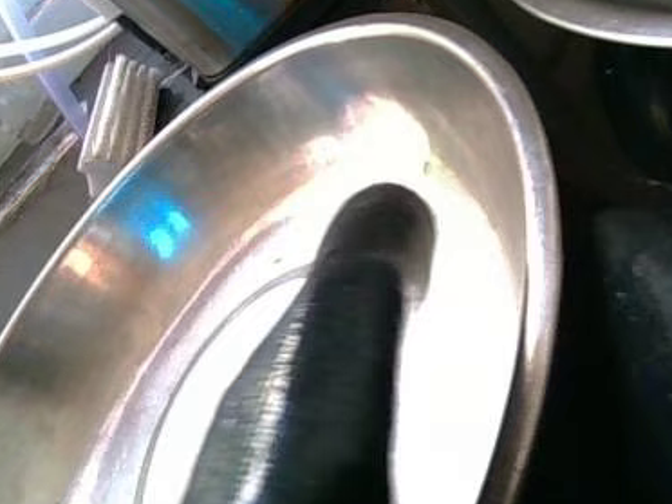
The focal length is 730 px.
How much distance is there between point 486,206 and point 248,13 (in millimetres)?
157

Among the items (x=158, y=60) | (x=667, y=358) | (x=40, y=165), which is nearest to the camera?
(x=667, y=358)

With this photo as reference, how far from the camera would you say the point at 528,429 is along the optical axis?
0.069 m

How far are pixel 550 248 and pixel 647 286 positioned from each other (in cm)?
1.3

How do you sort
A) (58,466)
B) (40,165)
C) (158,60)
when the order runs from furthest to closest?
(40,165), (158,60), (58,466)

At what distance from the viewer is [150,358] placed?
0.726 feet

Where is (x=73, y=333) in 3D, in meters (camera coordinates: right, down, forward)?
(-0.076, 0.023, 0.225)

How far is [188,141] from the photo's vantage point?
0.697 feet

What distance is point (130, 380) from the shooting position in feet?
0.727

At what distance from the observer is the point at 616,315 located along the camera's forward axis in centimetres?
7.4

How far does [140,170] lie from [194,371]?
6.1 cm

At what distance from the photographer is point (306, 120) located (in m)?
0.188

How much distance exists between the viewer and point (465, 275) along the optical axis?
137 millimetres

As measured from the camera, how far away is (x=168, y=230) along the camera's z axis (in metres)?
0.221

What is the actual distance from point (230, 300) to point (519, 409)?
14.5cm

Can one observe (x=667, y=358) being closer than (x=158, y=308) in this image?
Yes

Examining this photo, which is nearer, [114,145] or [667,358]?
[667,358]

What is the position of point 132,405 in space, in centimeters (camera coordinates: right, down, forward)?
(-5.6, 4.3, 21.6)

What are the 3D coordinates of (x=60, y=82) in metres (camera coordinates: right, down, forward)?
(-0.158, -0.099, 0.437)

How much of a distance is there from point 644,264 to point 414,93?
0.285ft

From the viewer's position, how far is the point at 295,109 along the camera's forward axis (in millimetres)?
189

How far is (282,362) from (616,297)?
0.036 m
